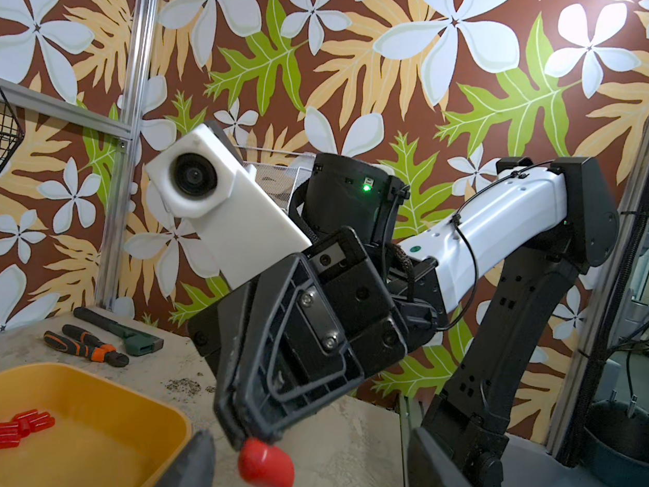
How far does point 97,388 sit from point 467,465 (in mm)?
448

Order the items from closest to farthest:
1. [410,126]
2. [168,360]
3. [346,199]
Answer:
[346,199], [168,360], [410,126]

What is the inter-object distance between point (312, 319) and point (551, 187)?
0.309 m

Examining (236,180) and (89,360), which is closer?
(236,180)

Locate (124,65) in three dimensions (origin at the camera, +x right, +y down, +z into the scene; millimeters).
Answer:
(-450, -375, 776)

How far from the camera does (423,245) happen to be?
31.6 cm

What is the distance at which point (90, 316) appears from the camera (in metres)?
0.698

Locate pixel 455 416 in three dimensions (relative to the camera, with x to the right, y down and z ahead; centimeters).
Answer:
(15.2, 18.9, 40.7)

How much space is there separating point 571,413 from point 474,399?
39.0cm

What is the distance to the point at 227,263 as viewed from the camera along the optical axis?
17.8 cm

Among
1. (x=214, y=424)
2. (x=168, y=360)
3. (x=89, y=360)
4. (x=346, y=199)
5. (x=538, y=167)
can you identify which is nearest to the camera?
(x=346, y=199)

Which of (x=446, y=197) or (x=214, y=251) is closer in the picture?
(x=214, y=251)

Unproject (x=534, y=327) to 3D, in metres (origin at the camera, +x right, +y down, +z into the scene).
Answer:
(0.231, 0.087, 0.390)

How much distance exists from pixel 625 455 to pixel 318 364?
0.740m

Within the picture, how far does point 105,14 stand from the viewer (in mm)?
703

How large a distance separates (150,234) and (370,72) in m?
0.607

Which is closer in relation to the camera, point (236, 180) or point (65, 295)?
point (236, 180)

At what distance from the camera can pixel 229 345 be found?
0.407 feet

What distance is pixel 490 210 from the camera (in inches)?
13.38

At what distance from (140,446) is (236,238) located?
0.385 metres

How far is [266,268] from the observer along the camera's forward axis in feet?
0.580

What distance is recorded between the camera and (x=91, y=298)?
82.4cm

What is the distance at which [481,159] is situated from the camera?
66.7cm
